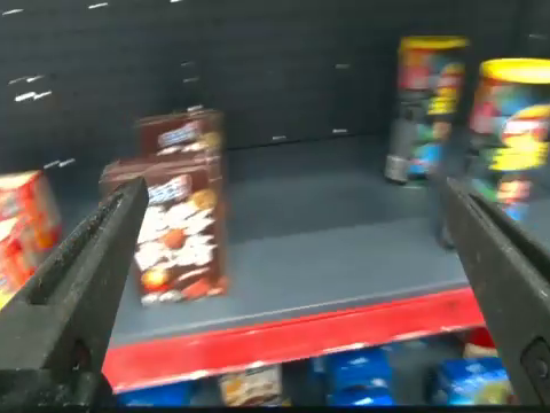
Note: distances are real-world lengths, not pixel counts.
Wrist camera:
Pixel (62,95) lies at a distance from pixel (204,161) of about 34.8 centimeters.
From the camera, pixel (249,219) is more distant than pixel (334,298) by 11.8 centimeters.
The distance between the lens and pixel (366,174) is 59.0 centimeters.
